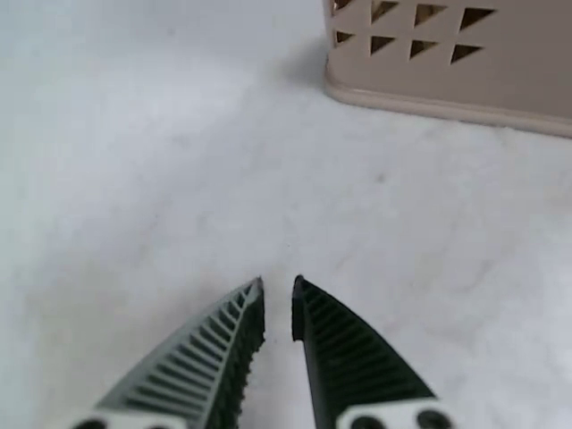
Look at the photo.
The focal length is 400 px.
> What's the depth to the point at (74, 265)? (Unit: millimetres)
Estimated at 185 millimetres.
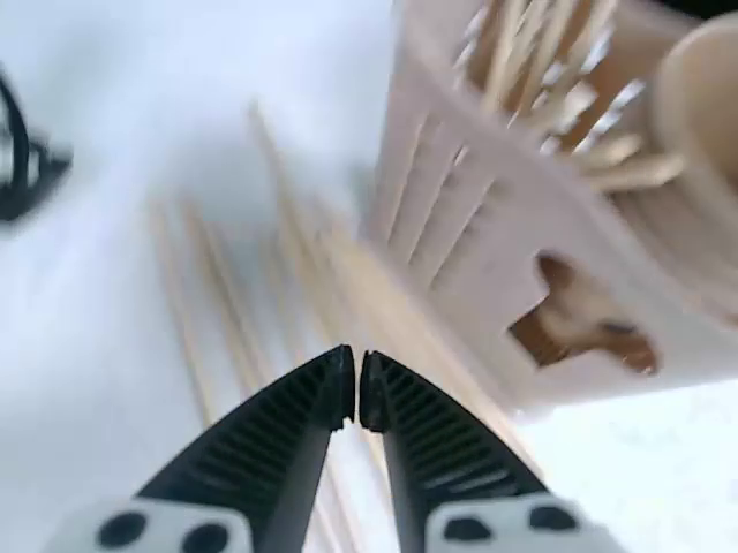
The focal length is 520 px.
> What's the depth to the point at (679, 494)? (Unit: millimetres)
Estimated at 262 millimetres.
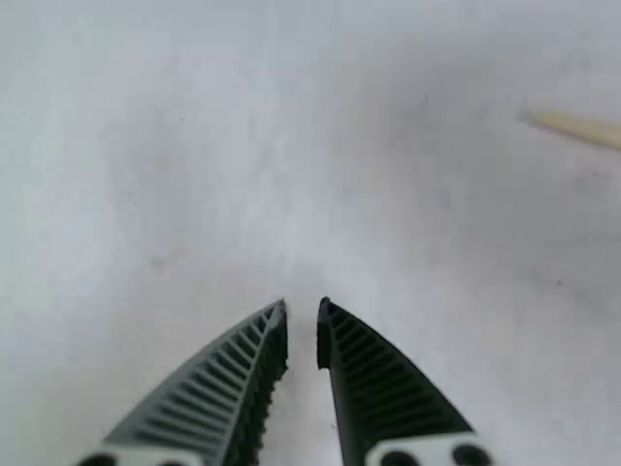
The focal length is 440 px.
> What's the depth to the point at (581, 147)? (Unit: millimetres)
Estimated at 144 millimetres.
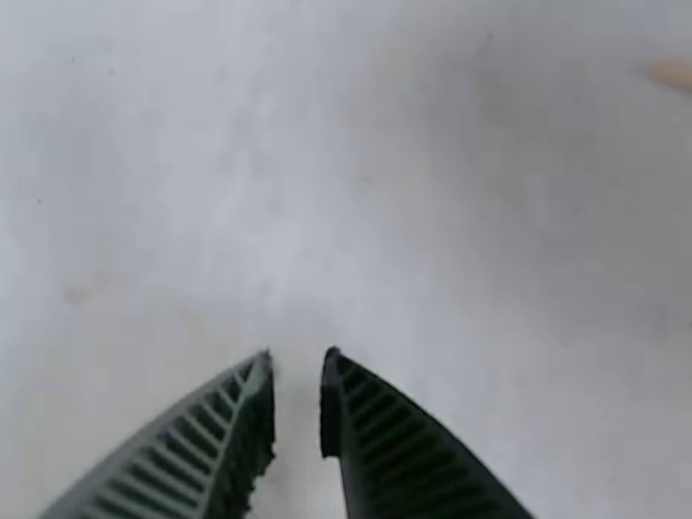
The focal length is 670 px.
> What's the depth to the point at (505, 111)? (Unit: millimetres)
Estimated at 158 millimetres.
